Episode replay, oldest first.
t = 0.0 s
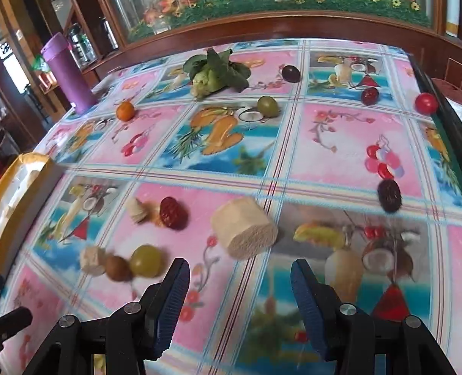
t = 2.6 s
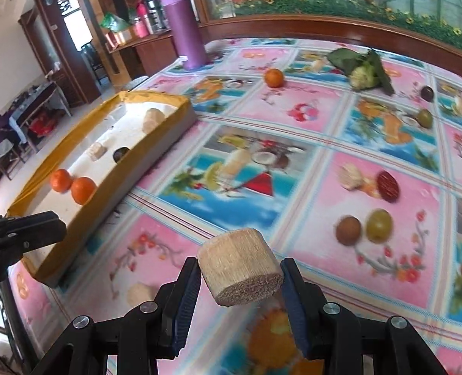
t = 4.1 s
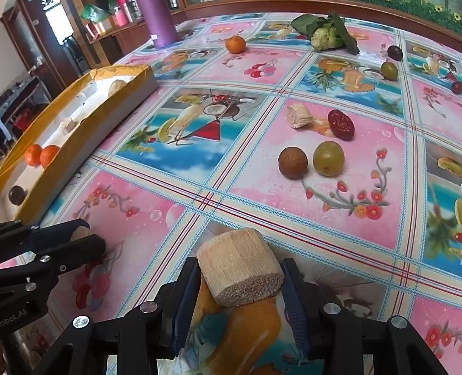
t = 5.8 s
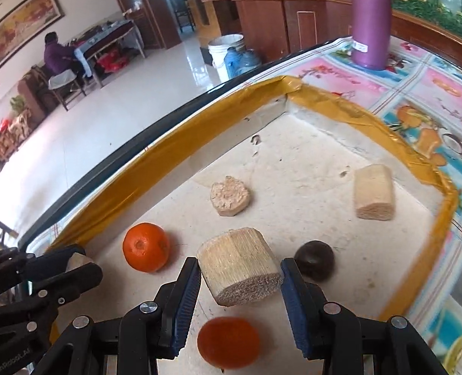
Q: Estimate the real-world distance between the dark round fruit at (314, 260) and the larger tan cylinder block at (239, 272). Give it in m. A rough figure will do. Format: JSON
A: {"answer_m": 0.05}
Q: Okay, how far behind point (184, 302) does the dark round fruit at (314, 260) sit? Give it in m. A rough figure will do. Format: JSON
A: {"answer_m": 0.04}
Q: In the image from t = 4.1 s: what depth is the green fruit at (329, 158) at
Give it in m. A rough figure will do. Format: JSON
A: {"answer_m": 0.15}
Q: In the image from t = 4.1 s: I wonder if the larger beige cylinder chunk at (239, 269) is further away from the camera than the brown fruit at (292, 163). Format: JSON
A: {"answer": false}
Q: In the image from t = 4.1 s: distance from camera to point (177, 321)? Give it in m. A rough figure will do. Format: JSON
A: {"answer_m": 0.07}
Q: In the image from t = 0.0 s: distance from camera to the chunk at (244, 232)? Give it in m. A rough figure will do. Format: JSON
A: {"answer_m": 0.14}
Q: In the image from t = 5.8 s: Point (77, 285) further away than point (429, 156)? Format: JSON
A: {"answer": false}
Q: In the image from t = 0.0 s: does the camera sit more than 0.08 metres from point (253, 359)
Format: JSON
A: {"answer": true}
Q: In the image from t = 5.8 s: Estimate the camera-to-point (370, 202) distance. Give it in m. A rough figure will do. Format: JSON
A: {"answer_m": 0.13}
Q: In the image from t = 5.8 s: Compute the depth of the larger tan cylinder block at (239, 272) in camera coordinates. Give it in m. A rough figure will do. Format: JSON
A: {"answer_m": 0.10}
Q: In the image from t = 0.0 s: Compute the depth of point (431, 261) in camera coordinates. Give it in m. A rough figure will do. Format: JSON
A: {"answer_m": 0.11}
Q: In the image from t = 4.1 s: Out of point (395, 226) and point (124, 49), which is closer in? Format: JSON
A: {"answer": "point (395, 226)"}
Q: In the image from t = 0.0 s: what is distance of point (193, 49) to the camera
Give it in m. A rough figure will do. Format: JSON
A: {"answer_m": 1.12}
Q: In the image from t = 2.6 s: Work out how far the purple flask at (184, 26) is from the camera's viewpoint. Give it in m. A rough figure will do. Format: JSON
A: {"answer_m": 0.42}
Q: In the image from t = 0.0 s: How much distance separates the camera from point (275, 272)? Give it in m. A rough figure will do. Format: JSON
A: {"answer_m": 0.14}
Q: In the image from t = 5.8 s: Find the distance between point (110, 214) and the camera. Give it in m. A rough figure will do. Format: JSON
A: {"answer_m": 0.17}
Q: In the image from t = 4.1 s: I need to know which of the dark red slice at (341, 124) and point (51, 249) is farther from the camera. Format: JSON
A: {"answer": "dark red slice at (341, 124)"}
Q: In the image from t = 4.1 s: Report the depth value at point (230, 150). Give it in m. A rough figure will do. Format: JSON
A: {"answer_m": 0.19}
